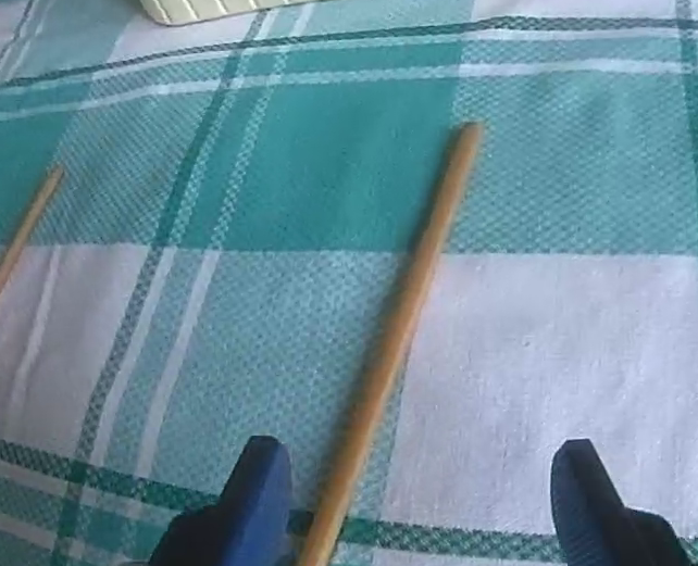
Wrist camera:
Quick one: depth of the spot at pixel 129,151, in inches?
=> 9.7 inches
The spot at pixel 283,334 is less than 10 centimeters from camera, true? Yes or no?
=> no
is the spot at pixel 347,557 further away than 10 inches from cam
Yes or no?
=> no
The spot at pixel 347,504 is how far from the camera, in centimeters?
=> 15.9 centimeters
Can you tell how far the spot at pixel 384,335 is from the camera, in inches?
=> 7.0 inches
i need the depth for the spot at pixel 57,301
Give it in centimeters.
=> 22.2 centimeters
